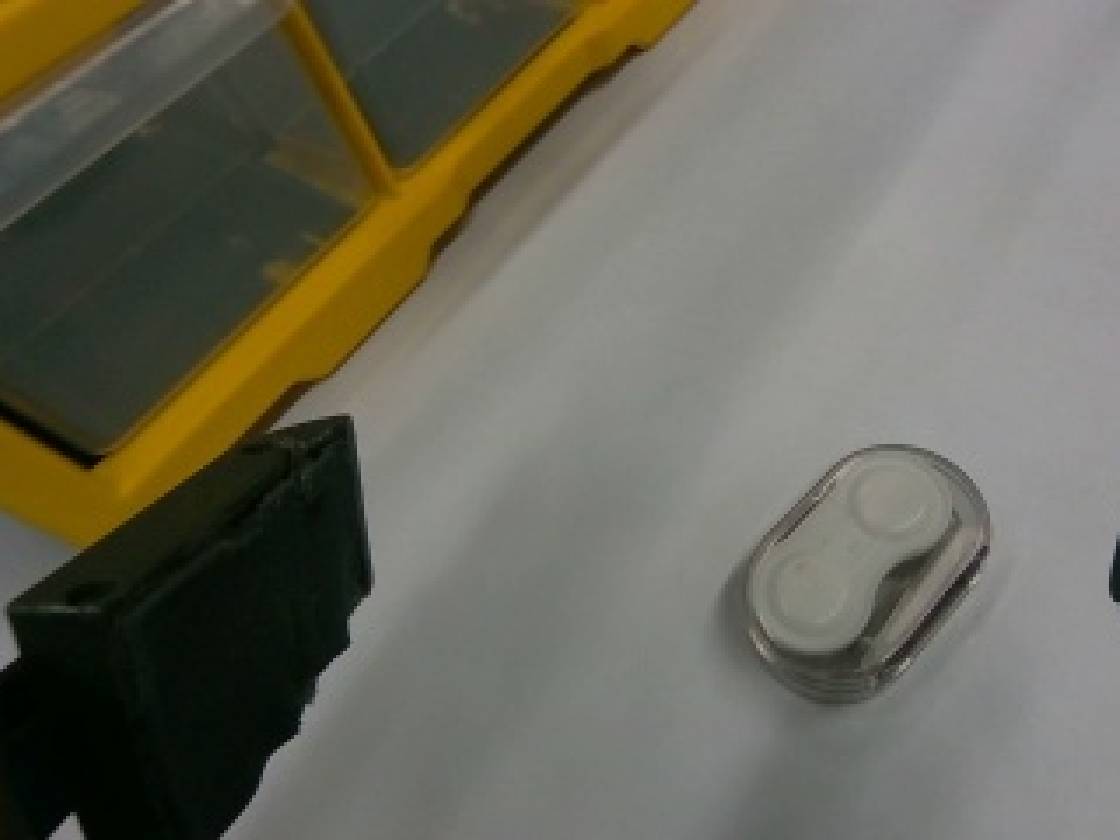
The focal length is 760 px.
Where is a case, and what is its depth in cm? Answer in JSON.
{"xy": [869, 568], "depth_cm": 17.2}
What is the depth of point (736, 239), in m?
0.255
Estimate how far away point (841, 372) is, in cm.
22.2
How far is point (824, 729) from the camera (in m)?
0.171
